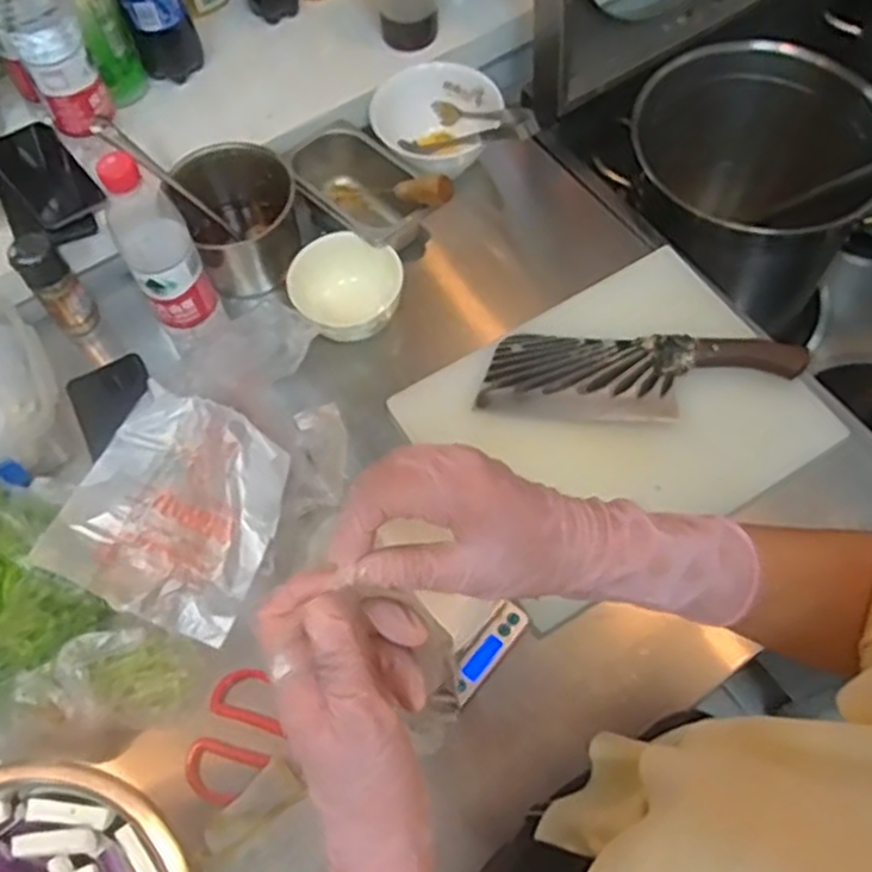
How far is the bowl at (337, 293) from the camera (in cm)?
82.1
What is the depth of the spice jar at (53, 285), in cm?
81.2
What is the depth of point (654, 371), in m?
0.763
